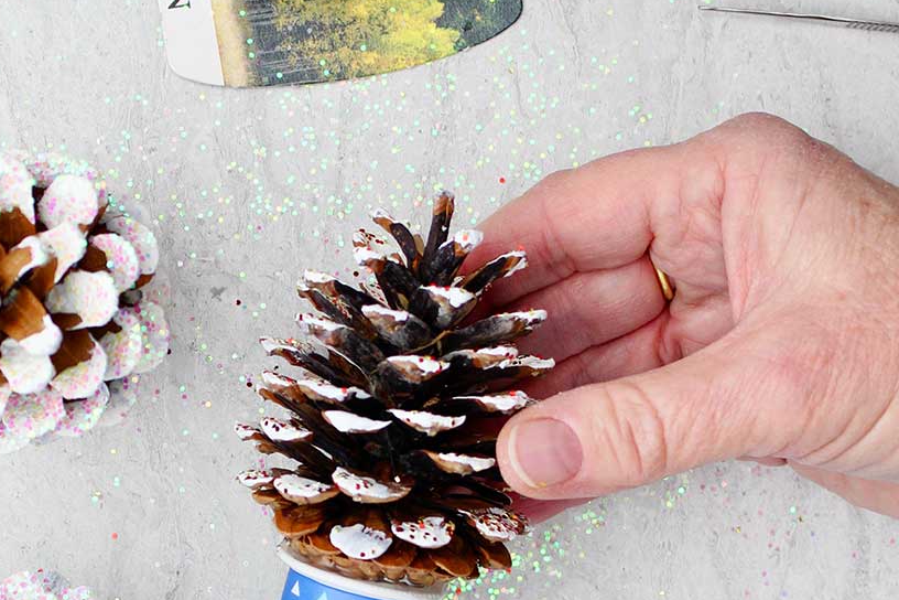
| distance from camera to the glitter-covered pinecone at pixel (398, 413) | 29.6 cm |
